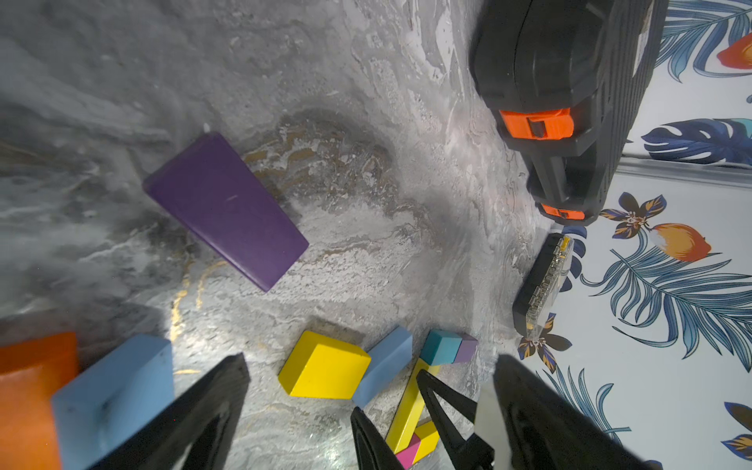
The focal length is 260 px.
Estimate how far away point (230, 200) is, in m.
0.098
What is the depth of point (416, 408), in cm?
27.0
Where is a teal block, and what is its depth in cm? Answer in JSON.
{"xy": [442, 341], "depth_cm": 27.4}
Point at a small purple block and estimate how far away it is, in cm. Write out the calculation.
Pixel: (466, 351)
Edge pixels: (463, 362), (469, 335)
Size in pixels = √((469 - 463)² + (362 - 335)²) = 28 px
True size ≈ 3.4 cm
Depth = focal length × true size / size in pixels = 260 × 3.4 / 28 = 31.6 cm
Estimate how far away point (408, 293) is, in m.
0.230
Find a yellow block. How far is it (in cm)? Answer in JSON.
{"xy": [325, 367], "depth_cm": 15.8}
